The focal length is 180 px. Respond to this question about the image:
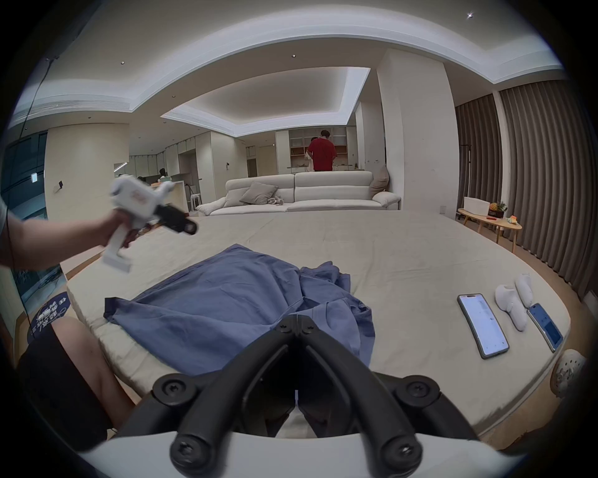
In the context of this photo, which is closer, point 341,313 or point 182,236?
point 341,313

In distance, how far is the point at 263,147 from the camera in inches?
259.87

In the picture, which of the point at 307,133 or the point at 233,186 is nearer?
the point at 233,186

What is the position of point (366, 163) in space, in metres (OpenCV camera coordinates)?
(1.424, -1.606, 3.376)

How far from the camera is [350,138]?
5069 mm

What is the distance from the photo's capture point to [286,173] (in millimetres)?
5737

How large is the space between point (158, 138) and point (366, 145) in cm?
525.1

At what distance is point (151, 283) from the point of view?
392 millimetres

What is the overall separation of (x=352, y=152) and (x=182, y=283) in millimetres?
6037

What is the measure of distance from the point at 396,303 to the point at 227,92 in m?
4.072

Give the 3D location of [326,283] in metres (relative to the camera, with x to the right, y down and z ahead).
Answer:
(0.056, 0.090, 0.346)

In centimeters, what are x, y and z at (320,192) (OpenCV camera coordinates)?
(29.2, -65.6, 241.4)

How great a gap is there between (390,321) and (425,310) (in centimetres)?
8.3

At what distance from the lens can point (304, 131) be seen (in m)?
5.261

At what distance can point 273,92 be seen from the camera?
2903mm

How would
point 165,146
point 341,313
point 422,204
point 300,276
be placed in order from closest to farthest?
point 341,313 < point 300,276 < point 422,204 < point 165,146

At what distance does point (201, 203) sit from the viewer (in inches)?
192.11

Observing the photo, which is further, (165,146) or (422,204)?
(165,146)

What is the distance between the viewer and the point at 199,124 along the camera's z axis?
11.011 ft

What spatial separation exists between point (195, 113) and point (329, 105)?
3.437 meters

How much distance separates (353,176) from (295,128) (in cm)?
397.1

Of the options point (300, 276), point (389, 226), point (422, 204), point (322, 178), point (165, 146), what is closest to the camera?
point (300, 276)

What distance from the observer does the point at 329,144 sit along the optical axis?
3137 millimetres
